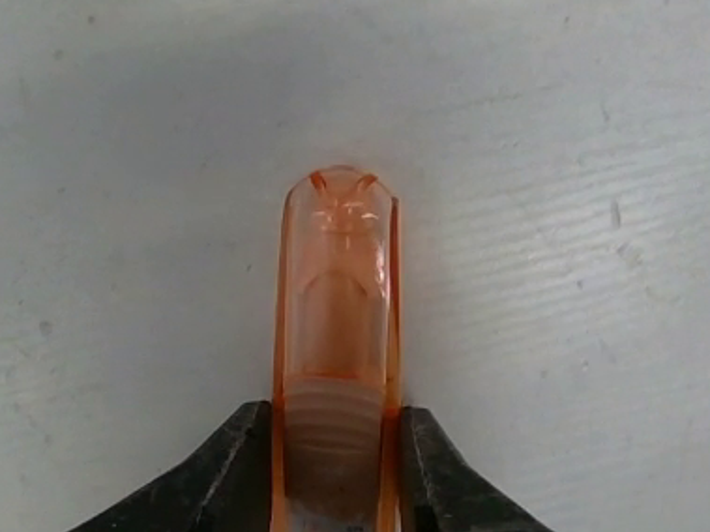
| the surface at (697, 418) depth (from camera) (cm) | 15.3 |
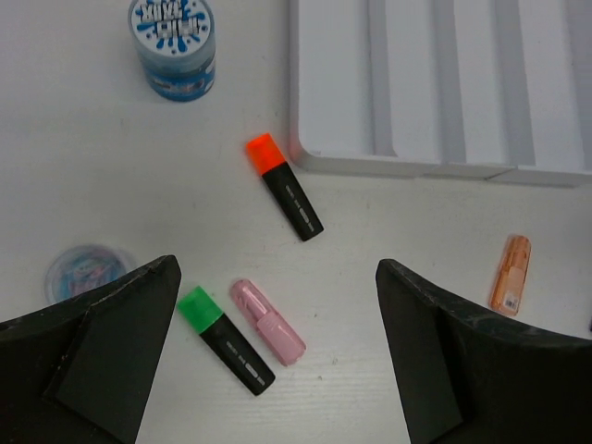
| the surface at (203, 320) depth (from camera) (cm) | 29.8 |
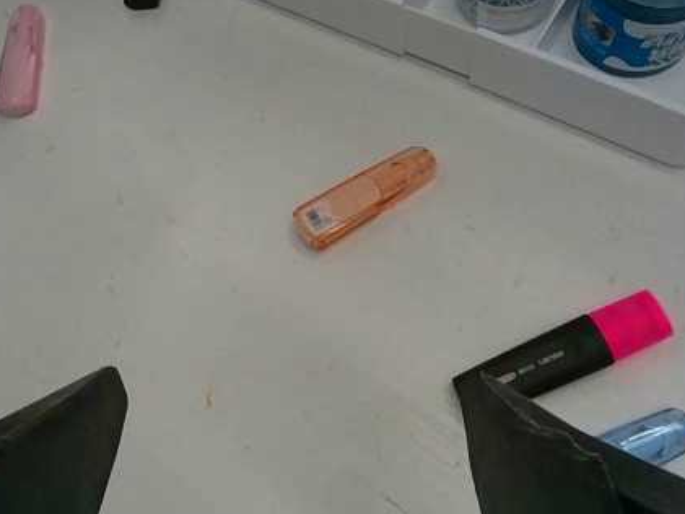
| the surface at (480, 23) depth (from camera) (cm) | 38.8 |
